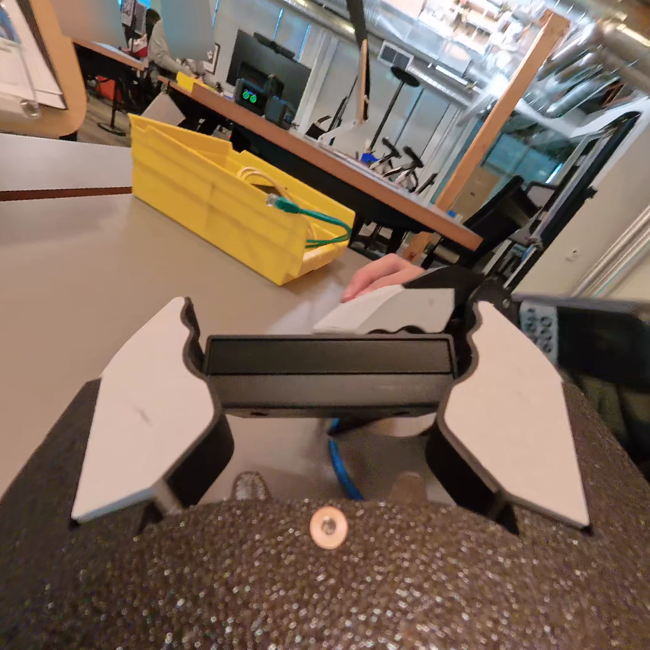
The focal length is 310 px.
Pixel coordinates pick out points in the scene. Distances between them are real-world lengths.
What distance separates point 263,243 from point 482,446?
374 mm

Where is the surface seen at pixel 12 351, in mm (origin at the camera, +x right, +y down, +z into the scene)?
(-193, 16, 194)

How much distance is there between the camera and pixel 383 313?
164mm

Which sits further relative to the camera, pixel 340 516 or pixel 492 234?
pixel 492 234

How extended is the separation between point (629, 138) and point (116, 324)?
15.624 ft

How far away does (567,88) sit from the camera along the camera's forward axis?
3.577 metres

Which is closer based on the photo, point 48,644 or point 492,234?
point 48,644

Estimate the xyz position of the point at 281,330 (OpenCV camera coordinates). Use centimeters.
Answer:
(-4.7, 0.6, 33.7)

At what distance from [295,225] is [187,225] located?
17.2 cm

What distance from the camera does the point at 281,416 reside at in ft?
0.370

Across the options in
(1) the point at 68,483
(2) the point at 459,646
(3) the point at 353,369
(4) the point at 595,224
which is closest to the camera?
(2) the point at 459,646

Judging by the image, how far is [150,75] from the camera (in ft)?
9.987

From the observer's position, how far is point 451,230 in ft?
2.276

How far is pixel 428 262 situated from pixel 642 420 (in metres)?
1.086

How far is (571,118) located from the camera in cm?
412.9

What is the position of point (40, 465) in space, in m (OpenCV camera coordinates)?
(-0.057, 0.028, 0.063)

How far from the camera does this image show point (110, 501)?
5.7 cm

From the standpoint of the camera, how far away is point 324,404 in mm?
95

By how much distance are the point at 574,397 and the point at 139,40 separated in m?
4.588

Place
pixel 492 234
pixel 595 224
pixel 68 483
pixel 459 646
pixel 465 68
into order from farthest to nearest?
pixel 465 68
pixel 595 224
pixel 492 234
pixel 68 483
pixel 459 646

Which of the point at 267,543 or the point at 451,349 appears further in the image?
the point at 451,349

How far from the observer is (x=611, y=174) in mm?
3115

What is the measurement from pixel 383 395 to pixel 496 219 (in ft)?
4.249
